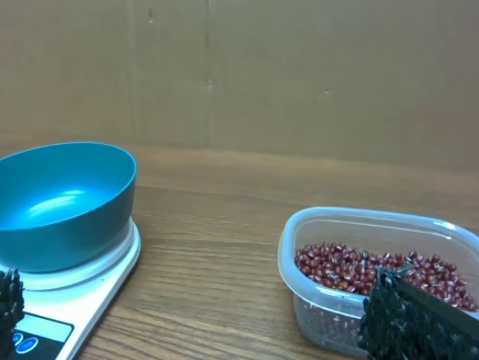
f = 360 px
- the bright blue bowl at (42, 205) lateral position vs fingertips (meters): left 0.177
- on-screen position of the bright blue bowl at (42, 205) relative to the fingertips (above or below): above
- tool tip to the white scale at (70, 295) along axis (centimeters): 16.1
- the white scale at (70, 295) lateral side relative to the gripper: left
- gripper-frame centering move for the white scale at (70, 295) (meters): left 0.113, down 0.166
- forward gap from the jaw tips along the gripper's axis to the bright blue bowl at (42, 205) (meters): 0.271
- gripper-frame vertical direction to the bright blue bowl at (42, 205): down
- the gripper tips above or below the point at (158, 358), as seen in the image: above
